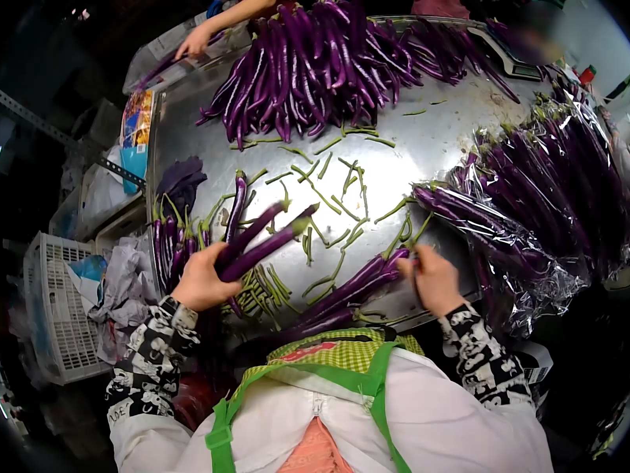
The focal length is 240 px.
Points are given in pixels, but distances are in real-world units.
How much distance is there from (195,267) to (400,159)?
537 millimetres

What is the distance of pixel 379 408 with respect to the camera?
0.570ft

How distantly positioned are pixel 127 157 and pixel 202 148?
1.458ft

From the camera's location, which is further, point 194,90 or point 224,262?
point 194,90

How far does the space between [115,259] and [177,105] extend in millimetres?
654

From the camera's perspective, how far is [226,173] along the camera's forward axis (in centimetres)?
63.9

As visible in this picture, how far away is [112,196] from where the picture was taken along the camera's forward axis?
0.881m

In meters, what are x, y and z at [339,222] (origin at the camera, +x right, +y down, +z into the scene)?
(0.058, -0.034, 0.572)

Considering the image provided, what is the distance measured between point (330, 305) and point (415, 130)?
1.686 ft

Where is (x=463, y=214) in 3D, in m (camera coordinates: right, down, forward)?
(0.307, -0.046, 0.431)

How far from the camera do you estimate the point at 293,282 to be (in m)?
0.560

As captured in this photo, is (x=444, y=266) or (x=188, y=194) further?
(x=188, y=194)

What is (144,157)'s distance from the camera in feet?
2.554

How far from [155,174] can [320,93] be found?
1.984 feet

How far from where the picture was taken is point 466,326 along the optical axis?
306 millimetres

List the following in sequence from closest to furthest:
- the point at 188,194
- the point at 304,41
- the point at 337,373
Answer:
the point at 337,373, the point at 304,41, the point at 188,194

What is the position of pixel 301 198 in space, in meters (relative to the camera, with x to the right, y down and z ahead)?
(-0.032, -0.092, 0.591)

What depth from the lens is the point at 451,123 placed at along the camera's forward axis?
0.581m

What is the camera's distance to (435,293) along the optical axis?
351mm

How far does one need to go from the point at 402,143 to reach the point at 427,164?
8.8 centimetres

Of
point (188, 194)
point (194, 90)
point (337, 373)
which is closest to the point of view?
point (337, 373)

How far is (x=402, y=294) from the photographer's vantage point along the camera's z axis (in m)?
0.522

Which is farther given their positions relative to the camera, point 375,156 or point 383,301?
point 375,156
